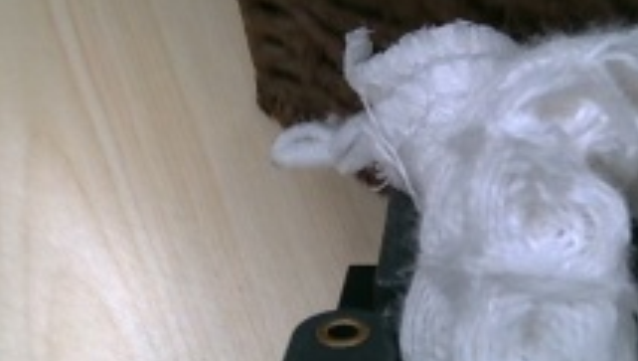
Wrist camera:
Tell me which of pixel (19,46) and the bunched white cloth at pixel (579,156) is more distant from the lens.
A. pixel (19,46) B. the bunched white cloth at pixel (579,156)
A. pixel (19,46)
